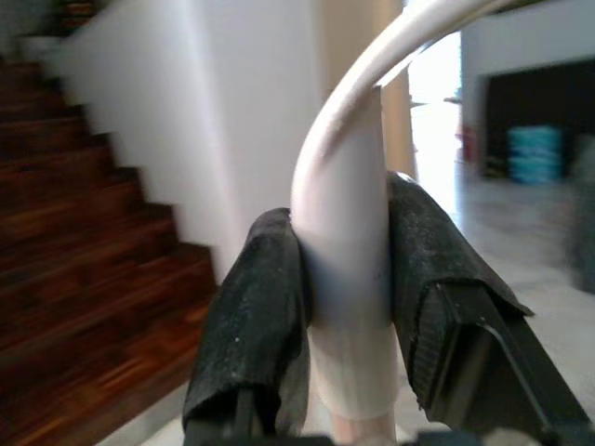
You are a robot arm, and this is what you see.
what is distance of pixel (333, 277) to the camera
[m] 0.076 metres from the camera.
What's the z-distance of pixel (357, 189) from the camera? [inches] The depth is 2.7 inches.
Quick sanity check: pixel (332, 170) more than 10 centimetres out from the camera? no
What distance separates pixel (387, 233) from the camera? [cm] I'd estimate 7.5 centimetres.
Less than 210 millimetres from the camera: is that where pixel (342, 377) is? yes
